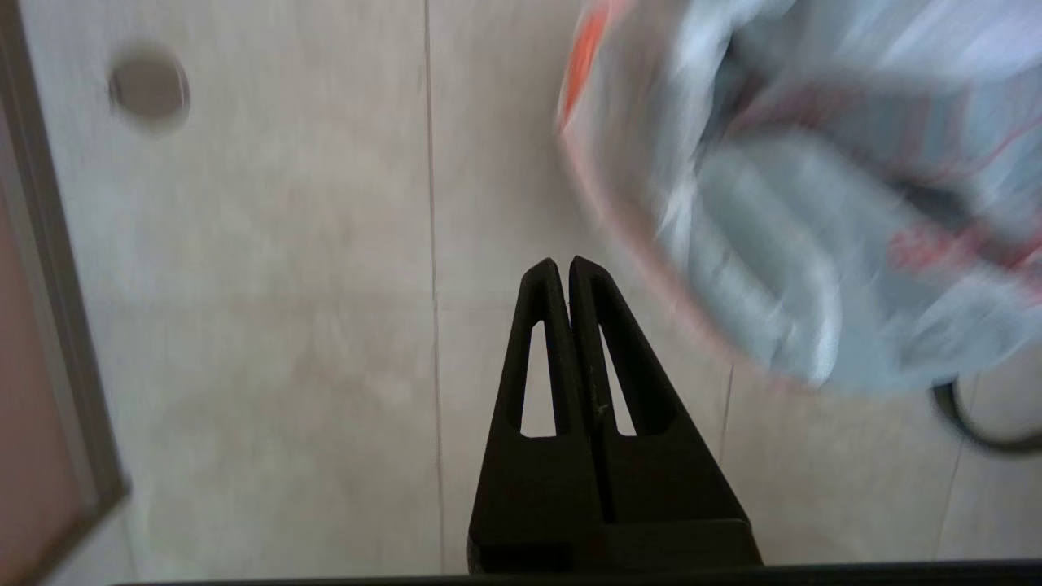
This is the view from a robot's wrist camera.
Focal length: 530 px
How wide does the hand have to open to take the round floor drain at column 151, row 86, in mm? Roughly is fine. 61 mm
